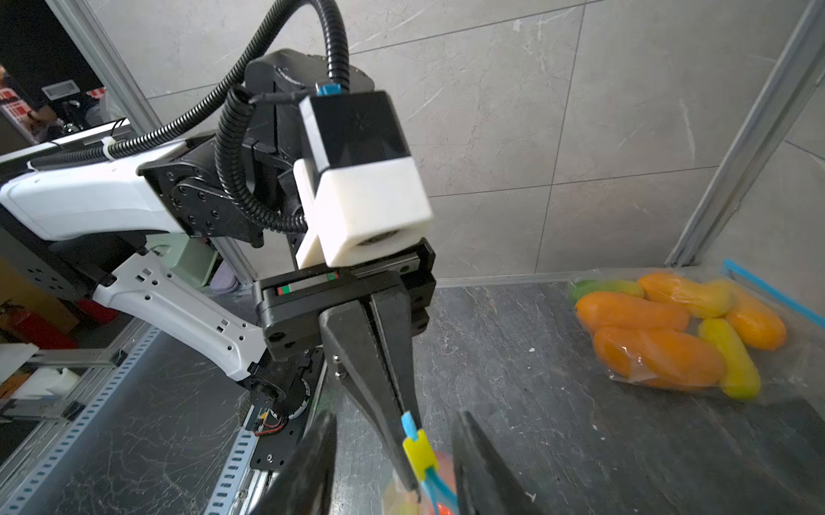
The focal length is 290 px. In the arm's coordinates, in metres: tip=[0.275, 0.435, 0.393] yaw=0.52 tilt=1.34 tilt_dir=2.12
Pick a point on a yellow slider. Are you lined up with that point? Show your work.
Yellow slider: at (419, 450)
Where the gripper would land, going straight down: (409, 458)
Gap right in the picture ~ 0.004 m
Gap up in the picture ~ 0.002 m
Picture right, in the arm's axes = (cos(yaw), sin(yaw)) = (cos(0.52), sin(0.52)) = (0.868, 0.497)
Picture up, in the arm's axes = (-sin(yaw), cos(yaw)) = (-0.497, 0.868)
Move = gap right * picture right + gap up * picture up = 0.004 * (0.868, 0.497) + 0.002 * (-0.497, 0.868) = (0.002, 0.004) m
Target = tip + move = (0.275, 0.435) + (0.002, 0.004) = (0.277, 0.439) m
Distance to move = sqrt(0.002**2 + 0.004**2) = 0.004 m
Lined up (within 0.02 m)? 0.004 < 0.02, so yes
